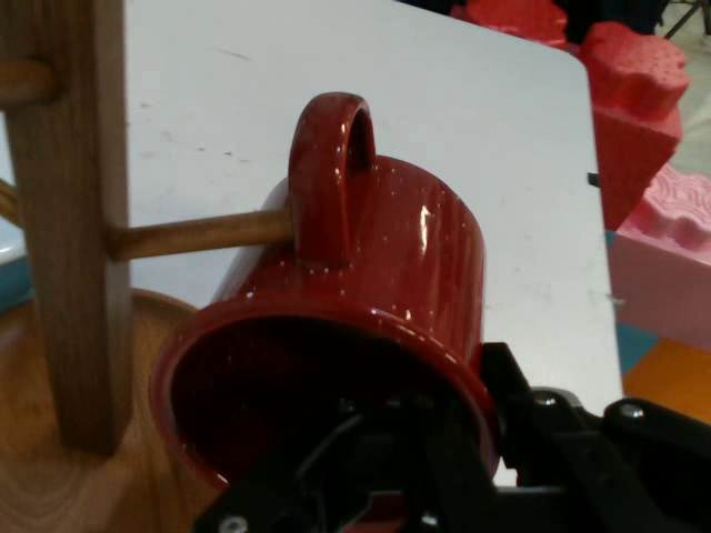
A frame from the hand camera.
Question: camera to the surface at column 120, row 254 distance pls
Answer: 195 mm.

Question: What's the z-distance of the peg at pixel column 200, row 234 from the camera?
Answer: 186 mm.

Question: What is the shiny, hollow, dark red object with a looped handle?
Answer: A mug

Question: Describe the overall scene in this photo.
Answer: A glossy red mug hangs by its handle from a wooden peg on a stand with a round wooden base, with a black gripper at its rim. The stand is on a white tabletop with a few dark scuffs. Red and pink blocky objects with wavy or bumpy tops are visible at the right, beyond the table's edge.

